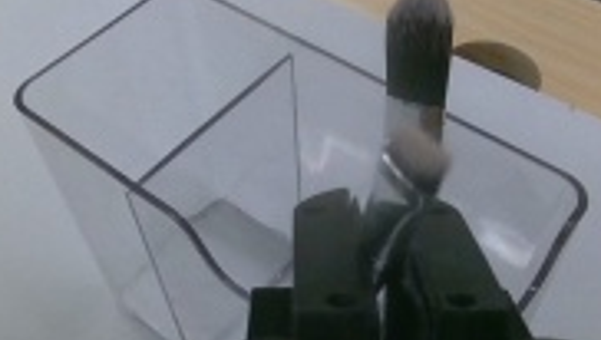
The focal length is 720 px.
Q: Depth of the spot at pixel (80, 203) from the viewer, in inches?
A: 8 in.
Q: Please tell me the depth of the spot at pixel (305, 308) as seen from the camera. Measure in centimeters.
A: 8 cm.
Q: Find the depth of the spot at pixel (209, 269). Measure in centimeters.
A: 16 cm.
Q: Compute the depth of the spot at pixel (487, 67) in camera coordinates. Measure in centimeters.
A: 35 cm.
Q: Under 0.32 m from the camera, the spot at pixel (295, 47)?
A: Yes.
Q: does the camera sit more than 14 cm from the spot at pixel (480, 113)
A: Yes.
